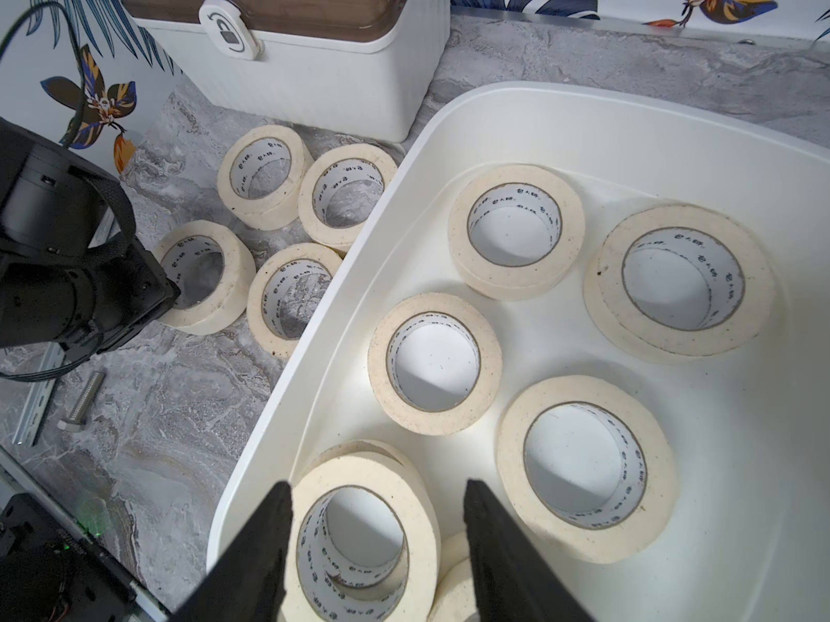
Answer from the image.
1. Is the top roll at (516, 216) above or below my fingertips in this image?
above
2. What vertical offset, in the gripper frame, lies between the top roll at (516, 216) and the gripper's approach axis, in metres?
0.002 m up
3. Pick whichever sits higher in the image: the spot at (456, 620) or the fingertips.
the fingertips
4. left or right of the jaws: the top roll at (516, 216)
right
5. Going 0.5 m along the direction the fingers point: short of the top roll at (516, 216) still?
no
